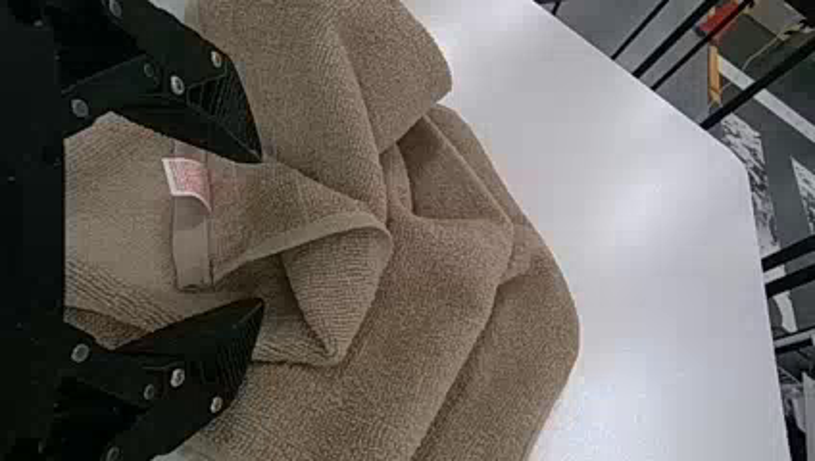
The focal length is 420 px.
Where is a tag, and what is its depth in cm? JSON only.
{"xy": [187, 175], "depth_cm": 20.7}
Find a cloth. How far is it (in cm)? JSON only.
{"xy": [370, 229], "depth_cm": 19.5}
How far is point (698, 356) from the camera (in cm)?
32.6
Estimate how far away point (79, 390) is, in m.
0.103
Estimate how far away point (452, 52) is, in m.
0.430
